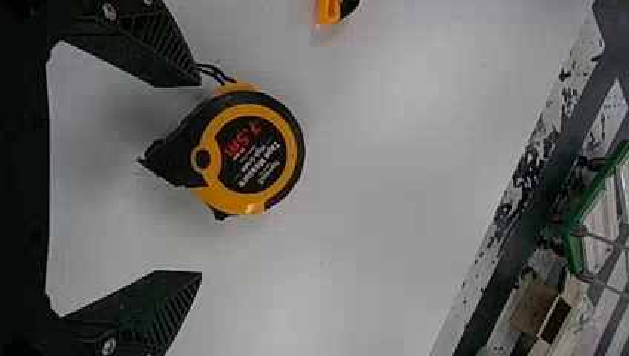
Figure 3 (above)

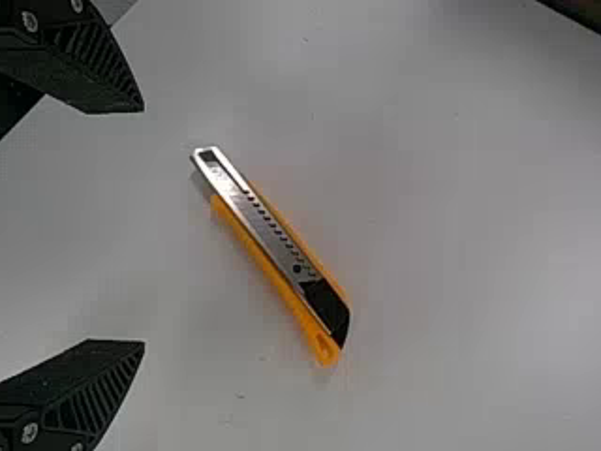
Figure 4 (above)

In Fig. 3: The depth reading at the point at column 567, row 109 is 197.9 centimetres.
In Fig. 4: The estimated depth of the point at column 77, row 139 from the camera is 25.9 centimetres.
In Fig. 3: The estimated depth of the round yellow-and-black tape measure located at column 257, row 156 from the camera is 19.1 centimetres.
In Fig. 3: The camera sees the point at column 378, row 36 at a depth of 26.9 centimetres.
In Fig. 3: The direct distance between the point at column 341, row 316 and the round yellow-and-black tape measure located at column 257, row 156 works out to 19.9 centimetres.
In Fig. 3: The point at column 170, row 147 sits 17.0 centimetres from the camera.
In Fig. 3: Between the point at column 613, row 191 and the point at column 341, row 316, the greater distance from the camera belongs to the point at column 613, row 191.
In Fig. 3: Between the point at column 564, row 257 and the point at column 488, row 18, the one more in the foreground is the point at column 488, row 18.
